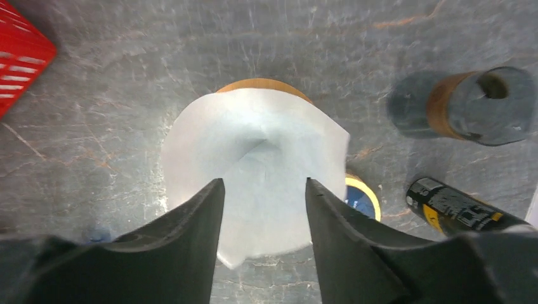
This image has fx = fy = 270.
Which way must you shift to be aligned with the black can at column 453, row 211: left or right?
right
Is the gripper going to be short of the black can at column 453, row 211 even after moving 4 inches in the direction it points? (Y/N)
N
